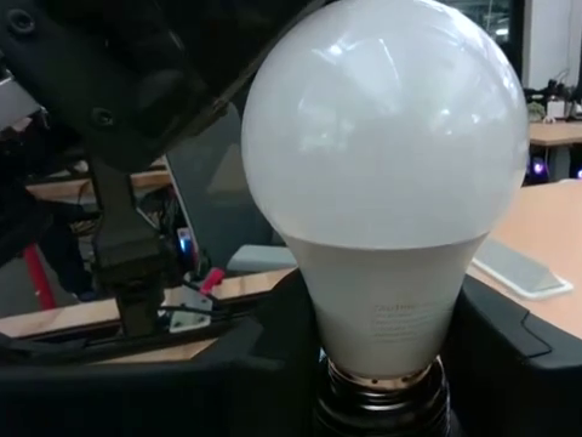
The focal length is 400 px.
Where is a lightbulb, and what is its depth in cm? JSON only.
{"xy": [386, 182], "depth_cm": 6.5}
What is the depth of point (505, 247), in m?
0.708
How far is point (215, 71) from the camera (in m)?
0.084
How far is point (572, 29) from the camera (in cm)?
401.0
